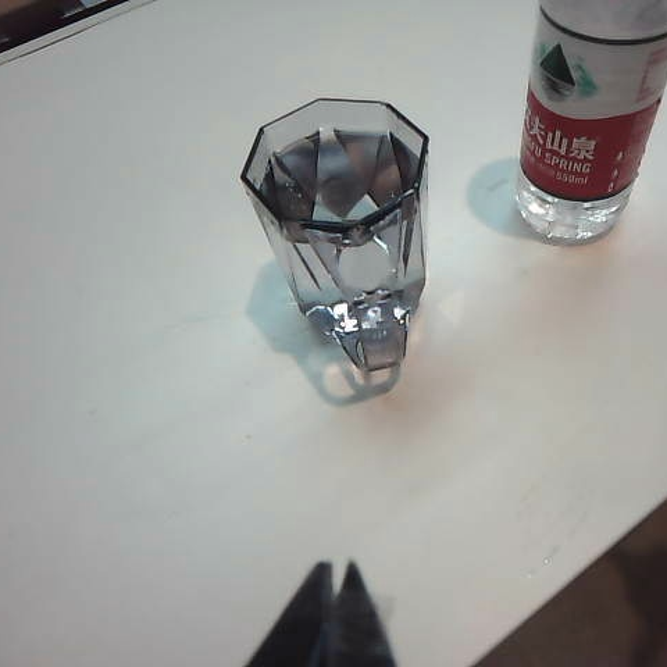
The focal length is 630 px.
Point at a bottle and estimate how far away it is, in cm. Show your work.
Position in the image: (603, 54)
Edges: (526, 108), (650, 126)
Apparent size = sqrt((650 - 526)^2 + (126 - 108)^2) = 125 px
Actual size ≈ 5.8 cm
Distance = focal length * actual size / apparent size = 630 * 5.8 / 125 = 29.2 cm
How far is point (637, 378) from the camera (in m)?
0.31
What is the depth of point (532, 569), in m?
0.27
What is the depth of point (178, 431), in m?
0.31
